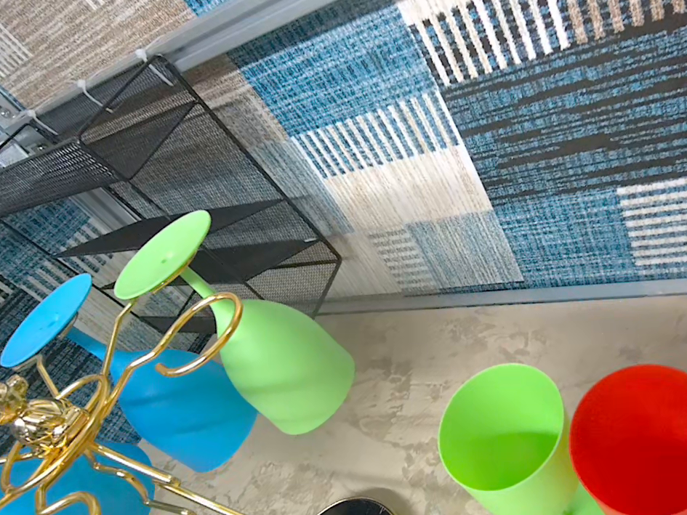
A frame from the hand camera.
[INFO] lens-to-point at (x=123, y=191) distance: 85.2 cm
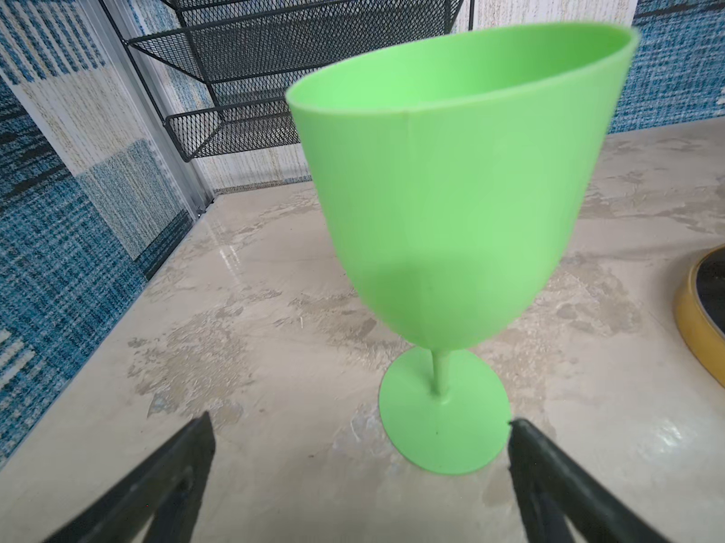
[INFO] lens-to-point at (x=198, y=491) distance: 8.4 cm
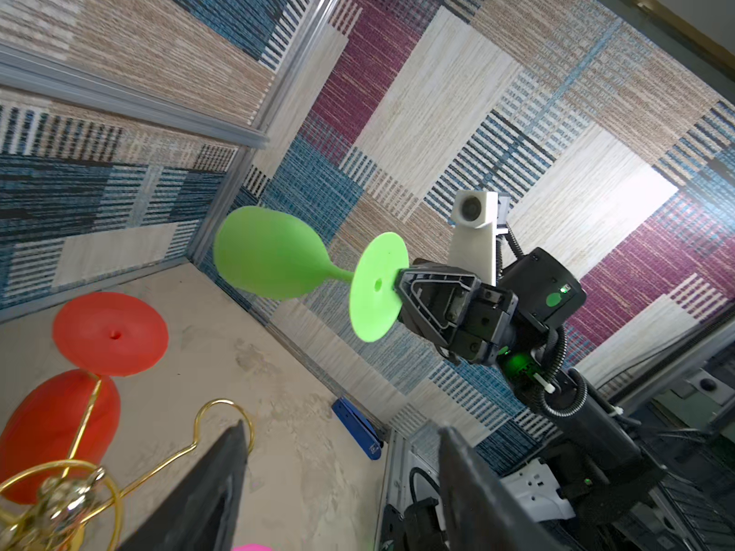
[INFO] lens-to-point at (x=663, y=410) distance: 72.8 cm
